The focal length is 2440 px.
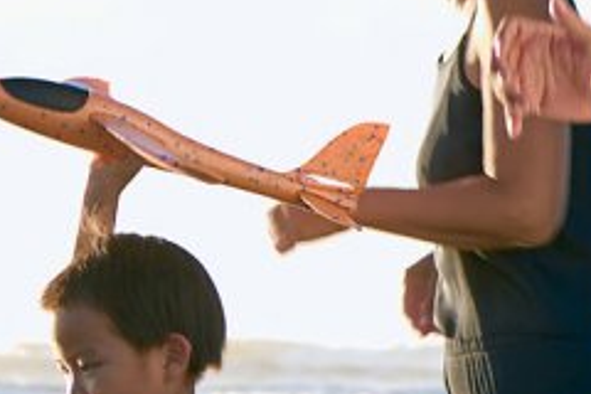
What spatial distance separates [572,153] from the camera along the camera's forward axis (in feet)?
10.5

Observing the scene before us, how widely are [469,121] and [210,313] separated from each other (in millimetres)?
637

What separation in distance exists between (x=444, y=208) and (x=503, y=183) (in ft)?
0.27

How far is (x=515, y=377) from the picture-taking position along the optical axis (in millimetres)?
3126

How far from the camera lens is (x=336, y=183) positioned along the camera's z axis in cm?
311

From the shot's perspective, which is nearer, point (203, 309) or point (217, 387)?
point (203, 309)

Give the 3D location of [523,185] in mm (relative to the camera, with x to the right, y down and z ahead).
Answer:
(284, -14, 3040)

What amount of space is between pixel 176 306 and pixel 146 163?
0.50m

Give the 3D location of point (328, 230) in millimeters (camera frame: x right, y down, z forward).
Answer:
(45, 45, 3273)

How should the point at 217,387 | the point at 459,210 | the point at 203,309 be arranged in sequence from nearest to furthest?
the point at 459,210 → the point at 203,309 → the point at 217,387

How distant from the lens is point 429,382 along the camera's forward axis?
2170 centimetres

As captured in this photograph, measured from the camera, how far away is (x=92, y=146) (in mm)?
3194

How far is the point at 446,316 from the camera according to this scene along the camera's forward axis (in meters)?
3.30

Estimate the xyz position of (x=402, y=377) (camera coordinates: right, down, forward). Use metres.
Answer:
(0.99, 1.68, 22.59)

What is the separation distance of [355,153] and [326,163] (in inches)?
1.6

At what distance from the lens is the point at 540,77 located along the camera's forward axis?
8.37 ft

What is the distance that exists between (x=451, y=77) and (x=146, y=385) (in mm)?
672

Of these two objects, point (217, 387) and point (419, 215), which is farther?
point (217, 387)

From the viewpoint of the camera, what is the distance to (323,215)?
3.15 m

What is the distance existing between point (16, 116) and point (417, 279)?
747 millimetres

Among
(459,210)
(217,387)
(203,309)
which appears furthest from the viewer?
(217,387)

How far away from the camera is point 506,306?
3154 mm
